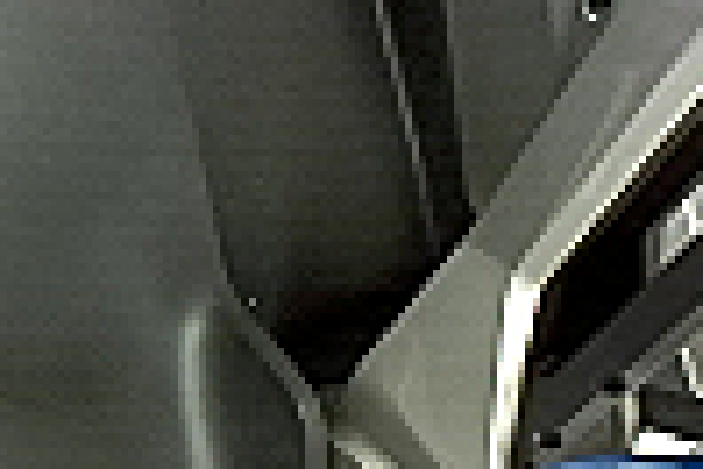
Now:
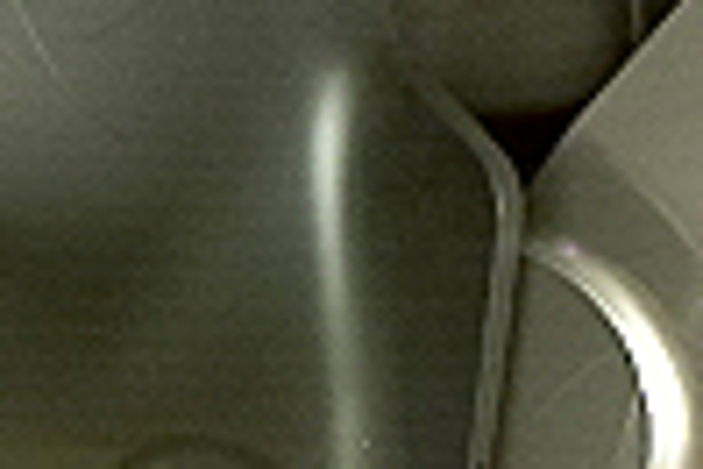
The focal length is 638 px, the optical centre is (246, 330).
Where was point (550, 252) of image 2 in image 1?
[346, 439]
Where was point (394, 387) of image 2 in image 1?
out of view
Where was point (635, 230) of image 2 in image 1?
[392, 432]
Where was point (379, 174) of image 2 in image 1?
[225, 394]
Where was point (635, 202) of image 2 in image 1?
[389, 414]
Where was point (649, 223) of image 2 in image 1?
[399, 429]
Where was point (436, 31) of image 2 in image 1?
[273, 254]
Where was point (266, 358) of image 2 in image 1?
out of view
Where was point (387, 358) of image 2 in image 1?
out of view
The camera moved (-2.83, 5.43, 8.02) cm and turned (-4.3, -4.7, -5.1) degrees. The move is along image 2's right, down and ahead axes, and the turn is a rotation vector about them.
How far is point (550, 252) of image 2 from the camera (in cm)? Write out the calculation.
Same point in image 1: (346, 439)
Lens distortion: small
Corrected for the turn = (346, 439) rotated by (4.3, 4.7, 5.1) degrees = (391, 402)
Parallax in x = 391 - 550 = -159 px
Pixels from centre = 391 - 246 = 145 px
Depth = (focal length * move right - pixels from centre * move ahead) / parallax = (638 * (-2.83) - 145 * 8.02) / (-159) = (-1805.54 - 1162.9) / (-159) = -2968.44 / (-159) = 18.7 cm
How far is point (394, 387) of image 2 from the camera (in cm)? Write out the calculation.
Same point in image 1: out of view, so can't triangulate
Depth ~ 21.4 cm
